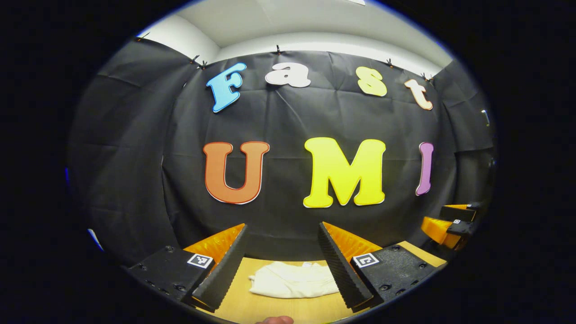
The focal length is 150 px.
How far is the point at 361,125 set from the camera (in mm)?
486

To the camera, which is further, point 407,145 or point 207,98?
point 207,98

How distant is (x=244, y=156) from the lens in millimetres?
517

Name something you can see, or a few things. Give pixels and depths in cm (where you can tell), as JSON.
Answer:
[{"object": "wooden table", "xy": [252, 306]}, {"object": "black cloth wall", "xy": [288, 121], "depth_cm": 50.9}, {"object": "white garment", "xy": [293, 280]}]

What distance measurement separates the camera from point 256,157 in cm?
51.0

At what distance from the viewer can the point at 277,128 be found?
51.2cm

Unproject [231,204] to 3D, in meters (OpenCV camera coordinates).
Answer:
(-0.211, 0.172, 0.509)

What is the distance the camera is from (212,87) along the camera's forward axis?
0.532 m

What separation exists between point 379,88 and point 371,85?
0.172 ft

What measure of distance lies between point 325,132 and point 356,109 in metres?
0.188

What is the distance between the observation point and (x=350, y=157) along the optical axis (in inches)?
18.87

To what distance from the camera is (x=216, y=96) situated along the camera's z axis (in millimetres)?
530

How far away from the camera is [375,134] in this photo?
1.569 ft

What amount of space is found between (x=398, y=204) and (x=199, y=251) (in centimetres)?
67.4

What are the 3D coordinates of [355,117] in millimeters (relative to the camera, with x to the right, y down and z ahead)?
(271, -216, 491)

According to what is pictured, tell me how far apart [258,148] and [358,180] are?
38.9cm
